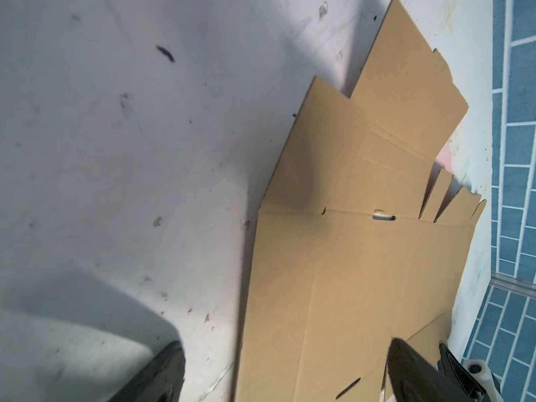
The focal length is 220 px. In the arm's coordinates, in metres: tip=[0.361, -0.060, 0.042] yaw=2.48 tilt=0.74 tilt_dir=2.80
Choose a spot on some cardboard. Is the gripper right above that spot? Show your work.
Cardboard: pixel (354, 271)
Going straight down, the gripper lands at: (254, 313)
Error right in the image ≈ 0.084 m
Error up in the image ≈ -0.007 m, after correcting for the viewing angle (in raw pixels, the point is above the landing spot)
Image right, in the arm's axes = (cos(yaw), sin(yaw)) = (cos(2.48), sin(2.48)) = (-0.789, 0.614)
Image up, in the arm's axes = (-sin(yaw), cos(yaw)) = (-0.614, -0.789)
Move = error right × image right + error up × image up = 0.084 × (-0.789, 0.614) + (-0.007) × (-0.614, -0.789) = (-0.062, 0.057) m
Goal = tip + move = (0.361, -0.060) + (-0.062, 0.057) = (0.299, -0.003) m
Distance to move = √((-0.062)² + 0.057²) = 0.084 m
Lined up (within 0.02 m)? 0.084 ≥ 0.02, so no
